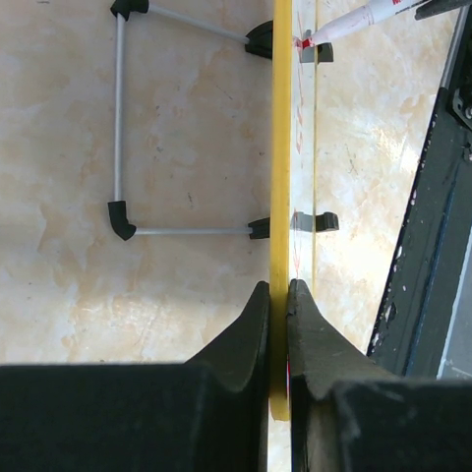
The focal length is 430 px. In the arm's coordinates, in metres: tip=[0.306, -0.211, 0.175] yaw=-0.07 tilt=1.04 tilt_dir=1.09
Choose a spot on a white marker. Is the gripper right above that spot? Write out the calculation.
White marker: pixel (351, 24)
Spot straight below the gripper: (141, 273)
Offset right in the image ~ 0.044 m
Offset up in the image ~ 0.115 m
Image right, in the arm's axes = (cos(yaw), sin(yaw)) = (cos(-0.07), sin(-0.07)) = (0.998, -0.070)
Image up, in the arm's axes = (-sin(yaw), cos(yaw)) = (0.070, 0.998)
Move = offset right * image right + offset up * image up = 0.044 * (0.998, -0.070) + 0.115 * (0.070, 0.998) = (0.052, 0.112) m
New position = tip + move = (0.306, -0.211) + (0.052, 0.112) = (0.358, -0.099) m
Distance to move = sqrt(0.052**2 + 0.112**2) = 0.123 m
Lined up (within 0.02 m)? 0.123 >= 0.02, so no
